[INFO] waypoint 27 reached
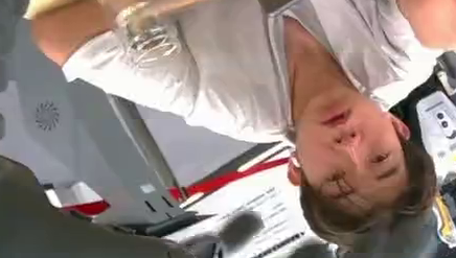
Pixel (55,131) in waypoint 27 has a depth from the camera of 1.59 m.
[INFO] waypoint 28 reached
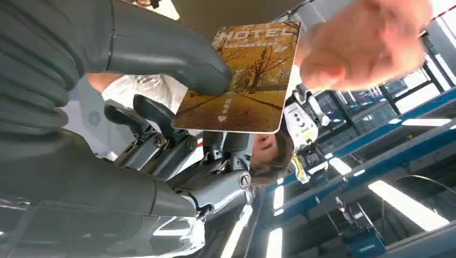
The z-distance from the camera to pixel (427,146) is 3.22 m.
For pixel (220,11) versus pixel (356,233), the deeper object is pixel (356,233).
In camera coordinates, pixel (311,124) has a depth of 2.09 m.
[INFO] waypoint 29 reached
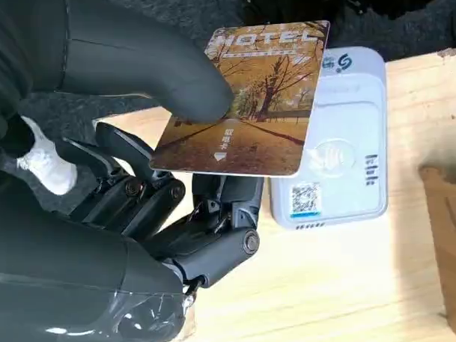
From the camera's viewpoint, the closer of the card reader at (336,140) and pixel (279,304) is the card reader at (336,140).
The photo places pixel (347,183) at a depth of 0.24 m.
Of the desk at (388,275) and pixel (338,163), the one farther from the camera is the desk at (388,275).
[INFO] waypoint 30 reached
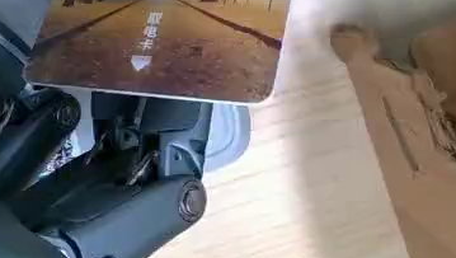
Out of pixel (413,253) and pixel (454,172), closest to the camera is pixel (454,172).
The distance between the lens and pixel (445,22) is 0.21 m.
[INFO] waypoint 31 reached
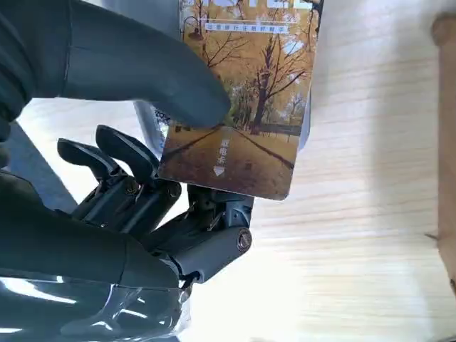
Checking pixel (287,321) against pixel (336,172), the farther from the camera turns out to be pixel (287,321).
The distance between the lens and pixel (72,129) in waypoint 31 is 0.22 m.
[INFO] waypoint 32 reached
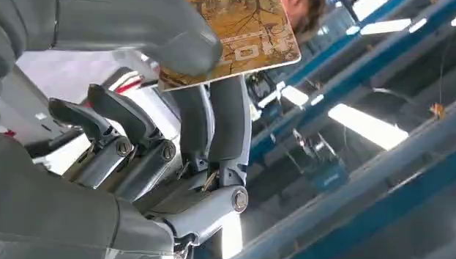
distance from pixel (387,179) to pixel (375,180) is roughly 0.09 m
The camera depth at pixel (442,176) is 2.07 m.
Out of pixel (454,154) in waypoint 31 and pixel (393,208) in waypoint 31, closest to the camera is pixel (454,154) in waypoint 31.
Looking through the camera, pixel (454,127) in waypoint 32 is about 2.22 m away.
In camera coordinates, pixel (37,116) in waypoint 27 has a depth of 1.60 m.
